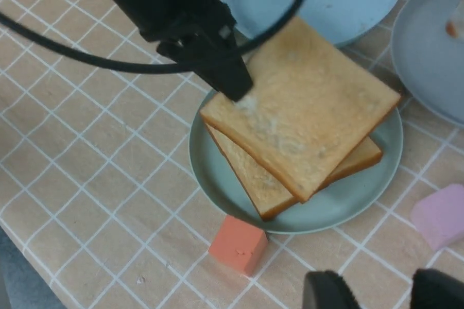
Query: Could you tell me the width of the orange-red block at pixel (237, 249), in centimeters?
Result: 4.4
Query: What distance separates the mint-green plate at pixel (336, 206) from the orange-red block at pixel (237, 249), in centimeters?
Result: 9.8
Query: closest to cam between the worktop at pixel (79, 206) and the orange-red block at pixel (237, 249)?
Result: orange-red block
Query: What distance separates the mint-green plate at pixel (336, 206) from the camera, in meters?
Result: 0.402
